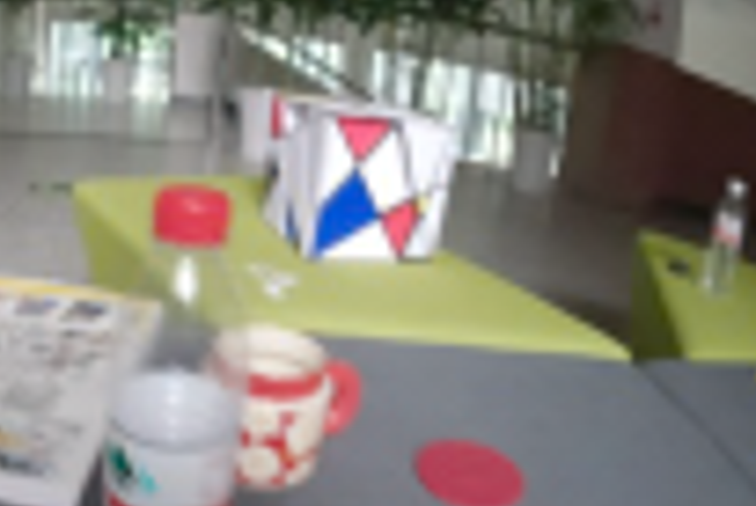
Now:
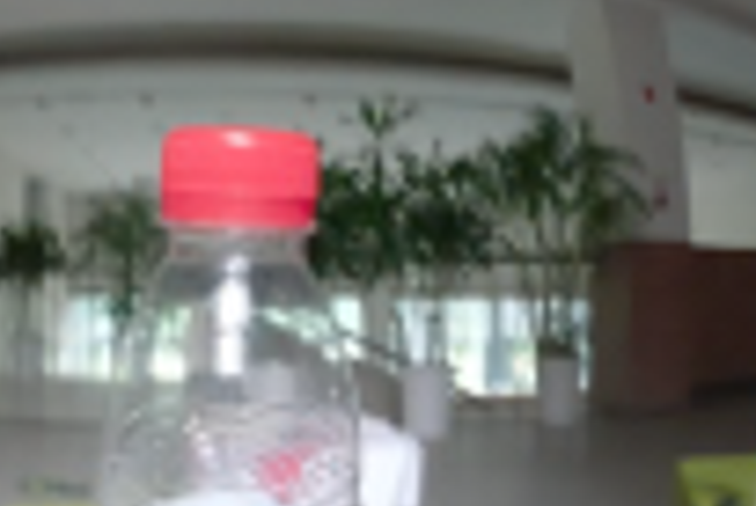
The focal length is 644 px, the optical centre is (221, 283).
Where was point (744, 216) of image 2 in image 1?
[734, 61]
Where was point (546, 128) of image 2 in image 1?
out of view
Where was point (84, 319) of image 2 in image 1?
[70, 40]
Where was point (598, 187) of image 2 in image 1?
out of view
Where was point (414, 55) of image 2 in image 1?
out of view
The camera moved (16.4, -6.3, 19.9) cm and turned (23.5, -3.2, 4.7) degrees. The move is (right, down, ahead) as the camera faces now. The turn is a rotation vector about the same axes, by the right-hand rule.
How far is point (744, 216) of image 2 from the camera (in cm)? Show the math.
Same point in image 1: (734, 61)
Lens distortion: too large to triangulate
Depth by eye: about 622.0 cm
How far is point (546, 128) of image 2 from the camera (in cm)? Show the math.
Same point in image 1: out of view, so can't triangulate
Depth by eye: about 347.8 cm
